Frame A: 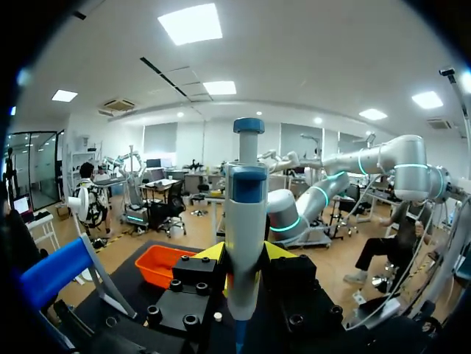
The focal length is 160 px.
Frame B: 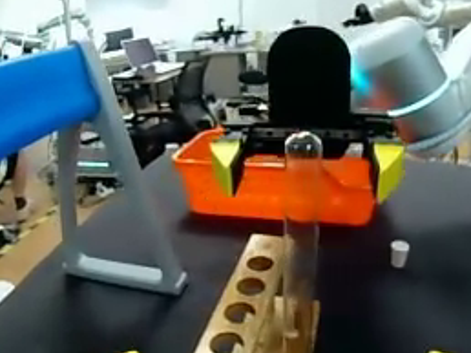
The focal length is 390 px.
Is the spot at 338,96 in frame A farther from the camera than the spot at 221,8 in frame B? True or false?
false
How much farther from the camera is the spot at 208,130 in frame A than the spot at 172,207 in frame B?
4.34 meters
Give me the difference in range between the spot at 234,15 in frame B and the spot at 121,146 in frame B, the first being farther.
4.69 meters
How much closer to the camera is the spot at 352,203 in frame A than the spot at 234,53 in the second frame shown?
1.68 meters
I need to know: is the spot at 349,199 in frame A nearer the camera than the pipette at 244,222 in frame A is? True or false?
false
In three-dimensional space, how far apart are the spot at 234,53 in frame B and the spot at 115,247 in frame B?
3.75 meters
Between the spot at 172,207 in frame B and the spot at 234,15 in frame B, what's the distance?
5.00 meters
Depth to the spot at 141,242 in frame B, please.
0.51 meters
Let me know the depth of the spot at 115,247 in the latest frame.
0.50 meters
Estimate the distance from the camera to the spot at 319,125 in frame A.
4.51 meters
